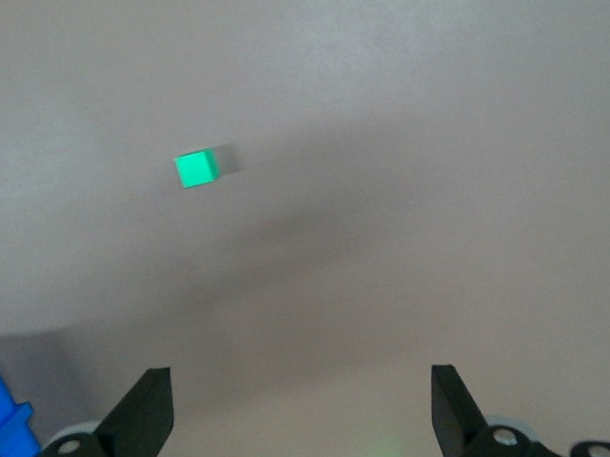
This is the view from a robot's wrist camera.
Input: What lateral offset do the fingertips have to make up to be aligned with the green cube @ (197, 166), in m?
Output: 0.136 left
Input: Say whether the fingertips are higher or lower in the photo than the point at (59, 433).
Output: higher
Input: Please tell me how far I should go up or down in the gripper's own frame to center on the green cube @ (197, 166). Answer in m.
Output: 0.073 up
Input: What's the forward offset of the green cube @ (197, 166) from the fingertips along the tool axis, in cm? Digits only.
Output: 34.5
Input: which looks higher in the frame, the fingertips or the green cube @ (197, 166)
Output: the green cube @ (197, 166)
